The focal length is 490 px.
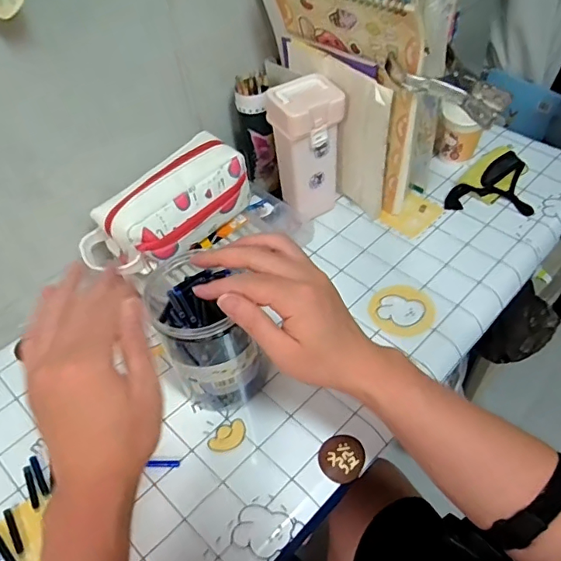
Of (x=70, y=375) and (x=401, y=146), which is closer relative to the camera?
(x=70, y=375)

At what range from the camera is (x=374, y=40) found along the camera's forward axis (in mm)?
568

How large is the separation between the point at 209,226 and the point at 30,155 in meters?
0.200

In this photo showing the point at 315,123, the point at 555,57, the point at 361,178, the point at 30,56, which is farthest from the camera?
the point at 555,57

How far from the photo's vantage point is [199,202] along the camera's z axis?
0.589 metres

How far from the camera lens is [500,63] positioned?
4.540ft

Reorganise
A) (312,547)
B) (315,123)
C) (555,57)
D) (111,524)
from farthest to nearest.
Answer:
(555,57) → (312,547) → (315,123) → (111,524)

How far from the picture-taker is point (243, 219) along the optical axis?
0.655 m

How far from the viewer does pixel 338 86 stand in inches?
24.41

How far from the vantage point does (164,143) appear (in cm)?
65.1

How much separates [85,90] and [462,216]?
1.649ft

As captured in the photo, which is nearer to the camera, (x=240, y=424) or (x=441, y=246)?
(x=240, y=424)

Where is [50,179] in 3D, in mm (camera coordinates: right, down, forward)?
(-252, -108, 565)

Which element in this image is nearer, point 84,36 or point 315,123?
point 84,36

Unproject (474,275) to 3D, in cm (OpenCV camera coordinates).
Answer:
(25.3, -0.4, 62.6)

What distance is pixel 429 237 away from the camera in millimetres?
677

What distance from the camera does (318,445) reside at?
1.610ft

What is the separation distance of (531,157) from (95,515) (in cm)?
77.4

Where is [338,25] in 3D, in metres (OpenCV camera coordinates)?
(0.068, -0.286, 0.585)

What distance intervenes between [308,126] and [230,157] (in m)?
0.101

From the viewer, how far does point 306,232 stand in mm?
687

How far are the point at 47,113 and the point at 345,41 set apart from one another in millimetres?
340

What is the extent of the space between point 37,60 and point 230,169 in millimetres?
217
